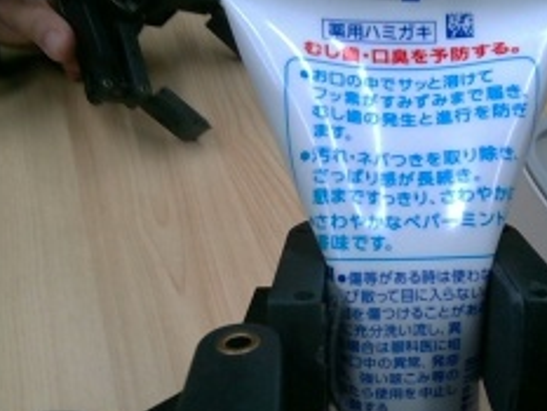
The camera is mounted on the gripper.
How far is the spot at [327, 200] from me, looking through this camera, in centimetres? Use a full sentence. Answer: From where the picture was taken, the spot at [327, 200] is about 8.0 centimetres away.
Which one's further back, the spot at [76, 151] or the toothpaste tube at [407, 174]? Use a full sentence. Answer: Out of the spot at [76, 151] and the toothpaste tube at [407, 174], the one further from the camera is the spot at [76, 151].
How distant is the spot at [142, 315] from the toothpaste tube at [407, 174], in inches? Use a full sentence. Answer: Between the toothpaste tube at [407, 174] and the spot at [142, 315], the distance is 9.3 inches.
